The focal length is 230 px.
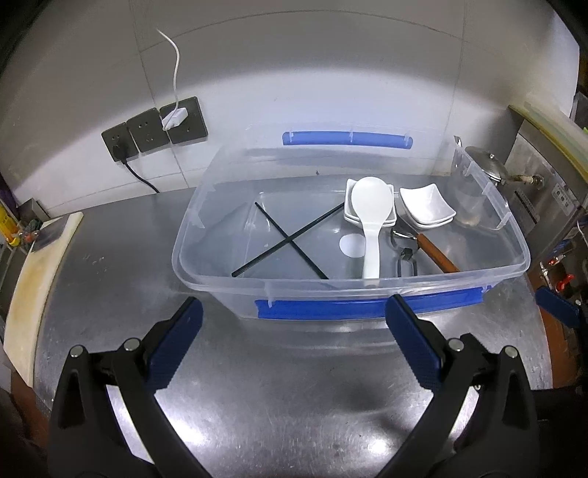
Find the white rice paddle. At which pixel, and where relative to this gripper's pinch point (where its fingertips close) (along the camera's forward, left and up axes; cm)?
(371,224), offset (21.0, -12.4, 5.9)

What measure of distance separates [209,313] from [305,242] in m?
0.191

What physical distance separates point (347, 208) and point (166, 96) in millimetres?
400

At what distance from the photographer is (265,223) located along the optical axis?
41.3cm

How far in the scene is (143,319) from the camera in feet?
0.975

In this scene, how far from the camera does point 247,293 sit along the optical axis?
0.181 metres

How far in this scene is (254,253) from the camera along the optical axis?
1.220 ft

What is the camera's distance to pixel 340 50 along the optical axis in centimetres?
26.7

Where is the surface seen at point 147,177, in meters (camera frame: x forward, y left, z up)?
(0.469, 0.368, 0.159)

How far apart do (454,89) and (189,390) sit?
686 millimetres

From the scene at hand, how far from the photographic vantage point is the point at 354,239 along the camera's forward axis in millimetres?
370

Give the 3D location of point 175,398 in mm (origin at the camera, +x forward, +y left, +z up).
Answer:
(220, 160, -215)

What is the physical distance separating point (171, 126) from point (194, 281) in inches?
12.50

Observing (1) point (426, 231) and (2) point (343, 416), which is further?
(1) point (426, 231)

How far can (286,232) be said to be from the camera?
15.48 inches

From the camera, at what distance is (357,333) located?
0.905ft

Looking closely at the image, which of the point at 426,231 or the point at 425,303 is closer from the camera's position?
the point at 425,303

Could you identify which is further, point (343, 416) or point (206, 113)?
point (206, 113)
